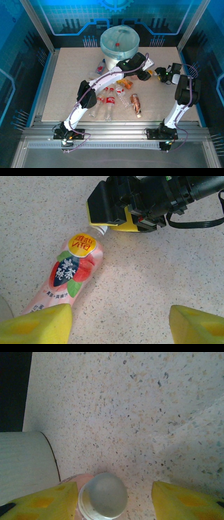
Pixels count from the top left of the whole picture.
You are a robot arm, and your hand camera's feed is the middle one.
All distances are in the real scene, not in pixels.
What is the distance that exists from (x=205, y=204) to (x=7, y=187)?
1.449 feet

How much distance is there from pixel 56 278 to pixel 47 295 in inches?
0.98

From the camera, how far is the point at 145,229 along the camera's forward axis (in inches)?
10.13

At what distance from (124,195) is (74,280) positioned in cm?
13.1

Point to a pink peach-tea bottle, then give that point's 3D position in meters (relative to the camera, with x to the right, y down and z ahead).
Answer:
(75, 275), at (-0.050, 0.022, 0.223)

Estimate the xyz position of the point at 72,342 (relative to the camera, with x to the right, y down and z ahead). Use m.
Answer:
(-0.062, 0.129, 0.251)

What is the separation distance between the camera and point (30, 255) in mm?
299

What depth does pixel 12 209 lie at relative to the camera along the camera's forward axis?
1.091ft

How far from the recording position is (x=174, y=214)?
326 millimetres

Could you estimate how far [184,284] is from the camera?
27.9 cm

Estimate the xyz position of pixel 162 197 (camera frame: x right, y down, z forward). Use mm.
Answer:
(62, -76, 187)

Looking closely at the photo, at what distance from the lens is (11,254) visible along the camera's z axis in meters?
0.300

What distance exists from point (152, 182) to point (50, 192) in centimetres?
25.0

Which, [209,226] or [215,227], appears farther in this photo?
[215,227]

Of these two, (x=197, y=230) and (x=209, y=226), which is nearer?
(x=209, y=226)

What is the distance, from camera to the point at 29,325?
73 mm

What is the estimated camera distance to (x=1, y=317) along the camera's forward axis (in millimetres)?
234

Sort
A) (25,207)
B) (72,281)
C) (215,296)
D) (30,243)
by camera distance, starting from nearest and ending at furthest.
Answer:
(72,281), (215,296), (30,243), (25,207)
